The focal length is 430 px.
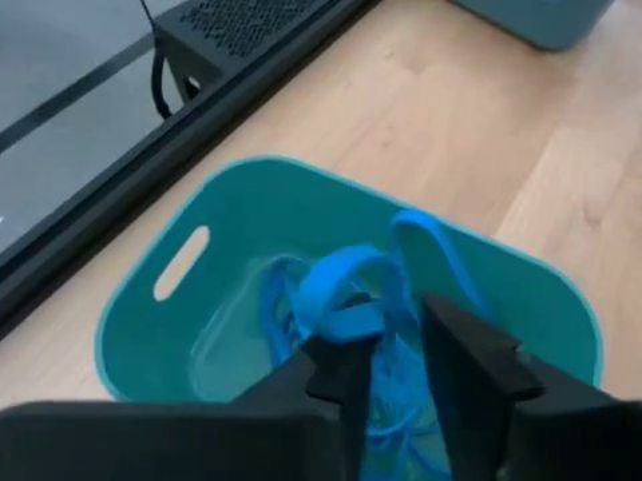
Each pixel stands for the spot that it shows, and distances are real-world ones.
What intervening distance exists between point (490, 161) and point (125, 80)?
157.5 cm

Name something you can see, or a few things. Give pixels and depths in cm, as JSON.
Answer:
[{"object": "teal basket", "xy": [246, 213], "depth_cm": 19.1}]

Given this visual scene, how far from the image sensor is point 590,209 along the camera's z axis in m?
0.233

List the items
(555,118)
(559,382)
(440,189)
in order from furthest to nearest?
(555,118) → (440,189) → (559,382)

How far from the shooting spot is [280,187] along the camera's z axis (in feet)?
0.603

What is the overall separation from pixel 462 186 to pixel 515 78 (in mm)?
105

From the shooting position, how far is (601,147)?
255mm

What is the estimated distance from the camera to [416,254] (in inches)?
6.95

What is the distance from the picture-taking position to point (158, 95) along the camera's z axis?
3.692 ft

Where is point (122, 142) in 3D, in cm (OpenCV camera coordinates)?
(-61.2, -30.4, 139.5)

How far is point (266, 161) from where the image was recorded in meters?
0.174

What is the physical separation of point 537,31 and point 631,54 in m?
0.080

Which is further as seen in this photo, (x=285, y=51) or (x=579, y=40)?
(x=579, y=40)

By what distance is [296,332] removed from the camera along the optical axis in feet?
0.632

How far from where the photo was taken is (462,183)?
0.242m

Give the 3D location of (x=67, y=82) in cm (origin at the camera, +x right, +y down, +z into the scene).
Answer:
(-85.2, -53.5, 153.2)

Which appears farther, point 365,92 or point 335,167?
point 365,92

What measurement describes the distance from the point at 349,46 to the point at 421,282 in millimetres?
192
